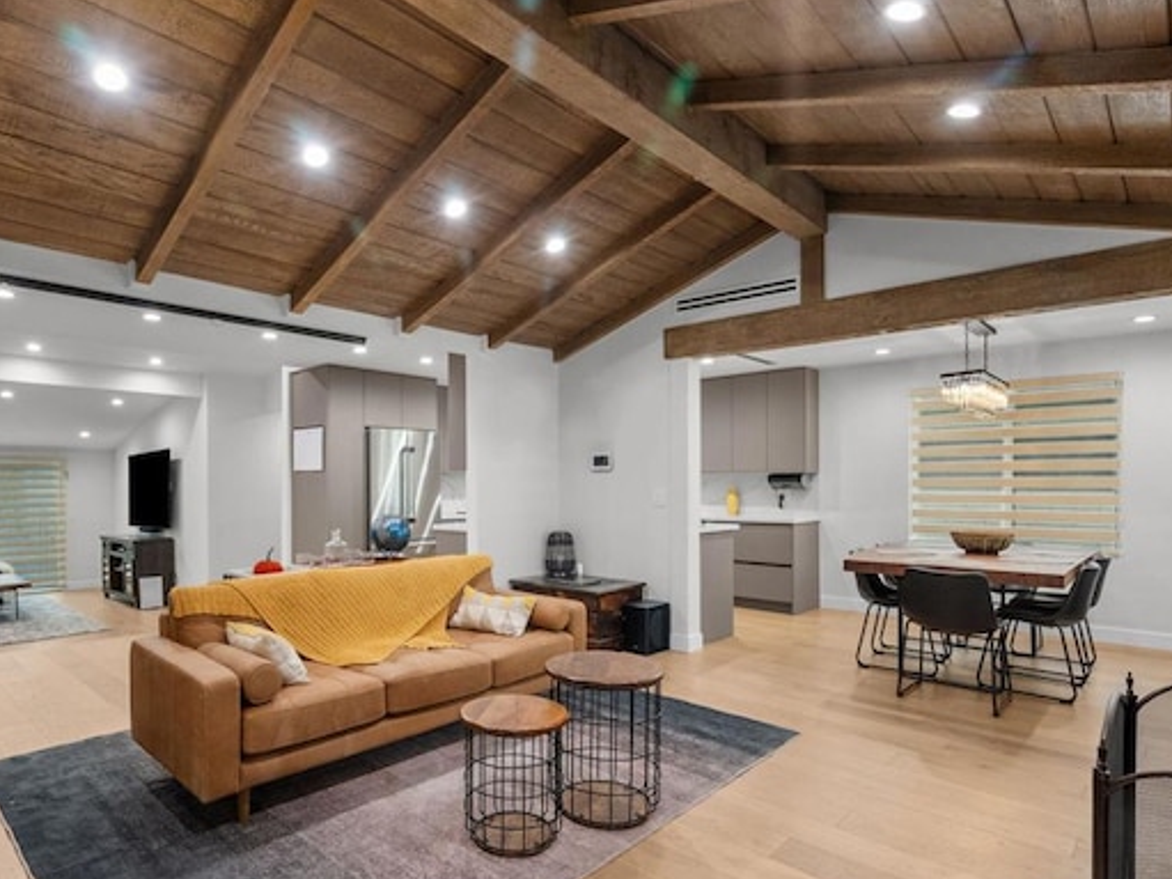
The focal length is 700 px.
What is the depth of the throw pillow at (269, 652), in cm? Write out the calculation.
Opposite edges: (227, 622), (308, 680)
Actual size ≈ 44.8 cm
Apparent size = √((308 - 227)² + (680 - 622)²) = 100 px
Depth = focal length × actual size / apparent size = 700 × 44.8 / 100 = 313.6 cm
